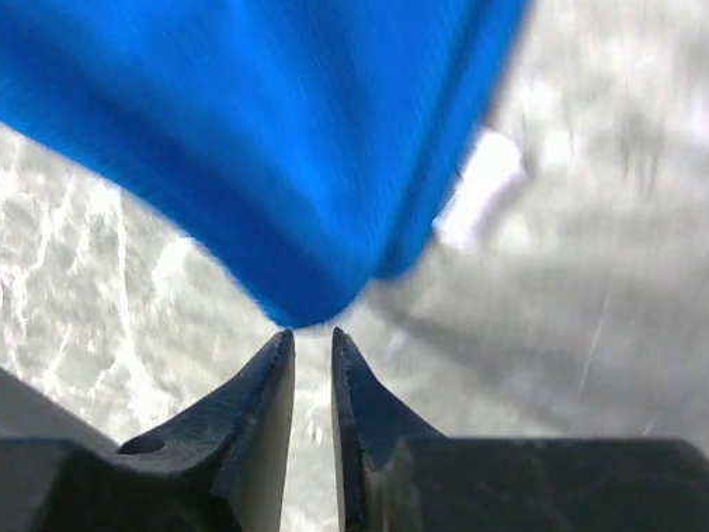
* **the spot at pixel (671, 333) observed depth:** 13.4 cm.
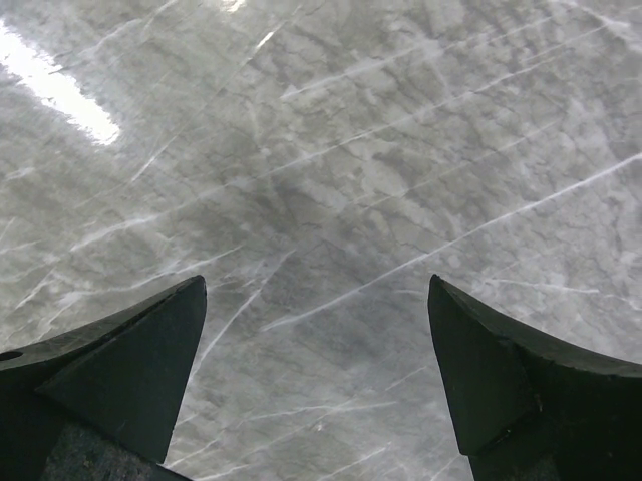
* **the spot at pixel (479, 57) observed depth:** 18.8 cm.
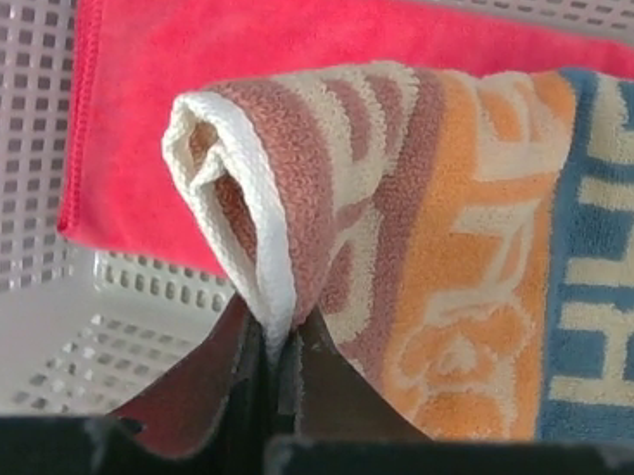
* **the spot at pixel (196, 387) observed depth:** 9.0 cm.
